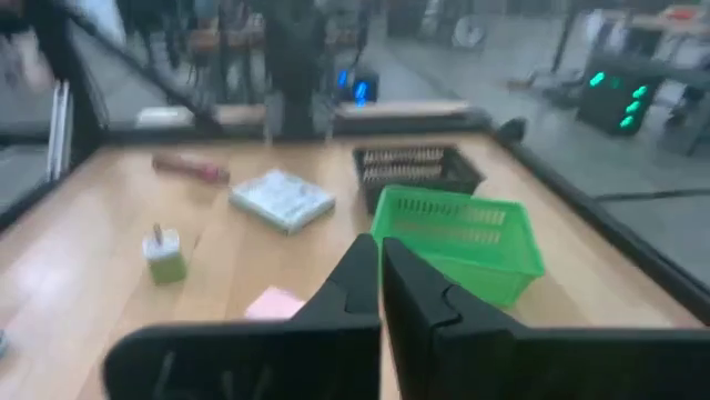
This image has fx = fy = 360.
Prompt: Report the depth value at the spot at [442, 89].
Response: Its depth is about 3878 millimeters.

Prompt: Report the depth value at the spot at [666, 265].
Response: Its depth is about 370 millimeters.

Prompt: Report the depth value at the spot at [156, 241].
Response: Its depth is about 352 millimeters.

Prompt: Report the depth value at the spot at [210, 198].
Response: Its depth is about 495 millimeters.

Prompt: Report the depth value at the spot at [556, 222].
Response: Its depth is about 459 millimeters.

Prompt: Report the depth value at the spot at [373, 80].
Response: Its depth is about 2560 millimeters.

